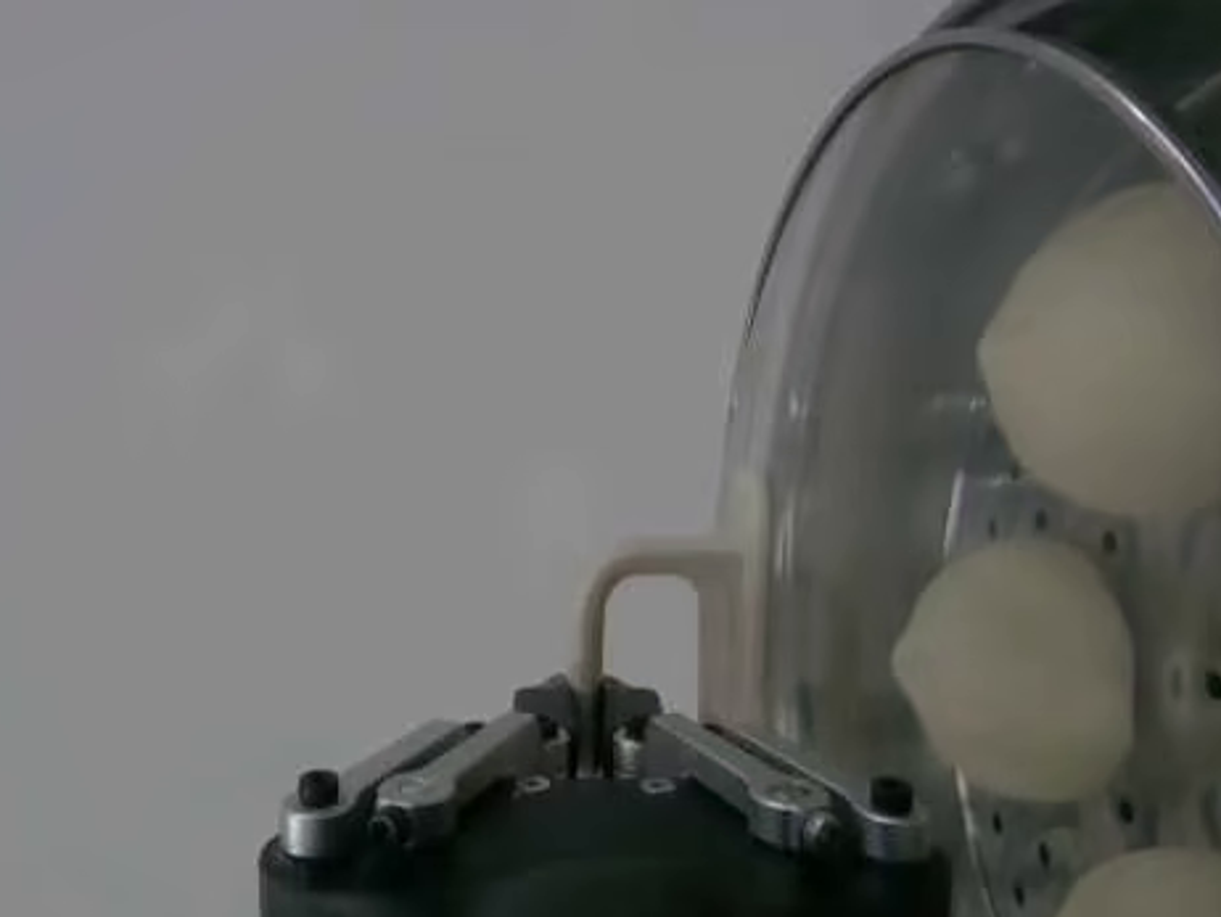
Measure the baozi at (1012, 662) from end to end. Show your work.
Real span ~ 7.2 cm
Endpoints: (1012, 540), (1012, 796)
Apparent span = 796 - 540 = 256 px
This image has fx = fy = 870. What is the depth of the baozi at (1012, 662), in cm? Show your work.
Distance from the camera = focal length * real span / apparent span = 870 * 7.2 / 256 = 24.5 cm
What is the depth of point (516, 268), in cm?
52.0
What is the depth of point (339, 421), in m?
0.522
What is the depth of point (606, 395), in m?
0.516
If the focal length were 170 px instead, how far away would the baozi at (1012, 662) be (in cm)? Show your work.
Distance from the camera = focal length * real span / apparent span = 170 * 7.2 / 256 = 4.8 cm
